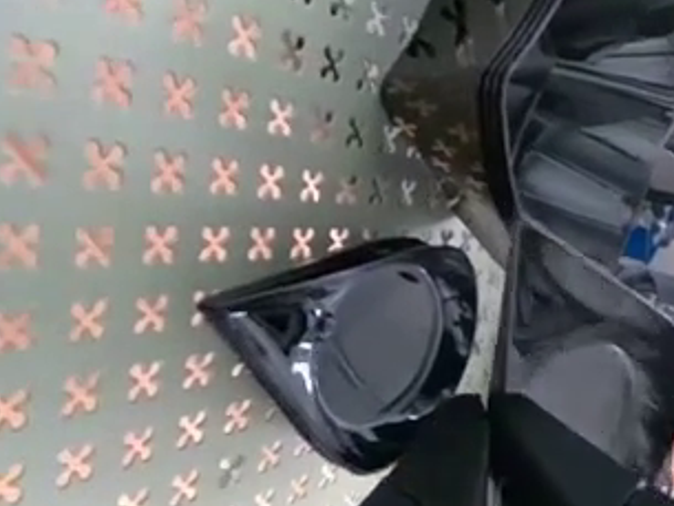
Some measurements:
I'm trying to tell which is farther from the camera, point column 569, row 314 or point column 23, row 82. point column 569, row 314
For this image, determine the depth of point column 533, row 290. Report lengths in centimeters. 13.3 centimeters
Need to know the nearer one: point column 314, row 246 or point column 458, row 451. point column 458, row 451
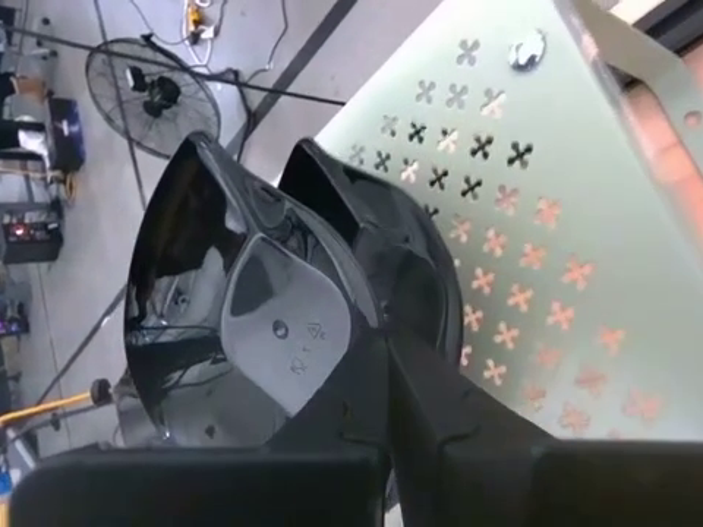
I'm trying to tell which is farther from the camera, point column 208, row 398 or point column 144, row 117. point column 144, row 117
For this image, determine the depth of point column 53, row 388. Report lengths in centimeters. 458.3 centimeters
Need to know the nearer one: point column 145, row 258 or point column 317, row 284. point column 317, row 284
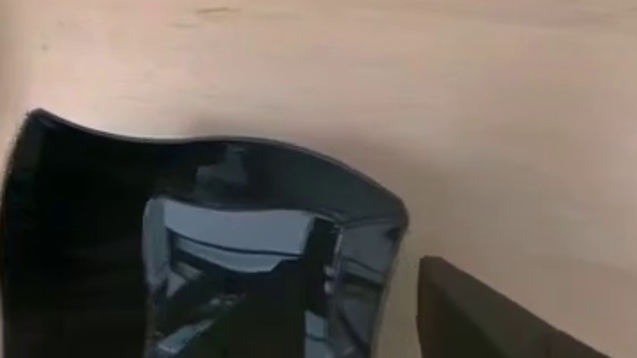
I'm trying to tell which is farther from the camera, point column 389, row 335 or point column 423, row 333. point column 389, row 335
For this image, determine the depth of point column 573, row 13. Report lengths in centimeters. 11.6 centimeters
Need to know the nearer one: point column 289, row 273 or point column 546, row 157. point column 289, row 273
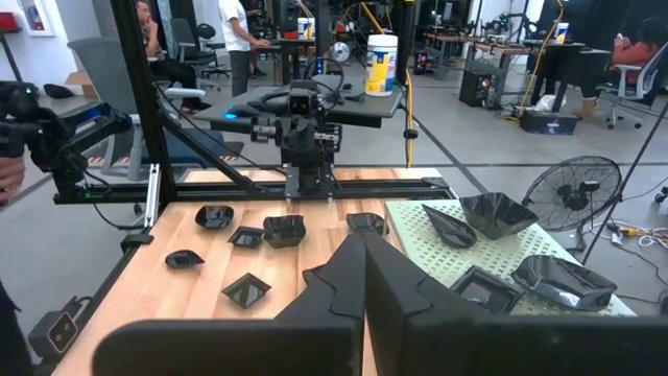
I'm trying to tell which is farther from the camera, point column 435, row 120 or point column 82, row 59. point column 435, row 120
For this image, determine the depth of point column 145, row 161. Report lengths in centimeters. 176.0 centimeters
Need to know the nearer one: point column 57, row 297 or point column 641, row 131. point column 57, row 297
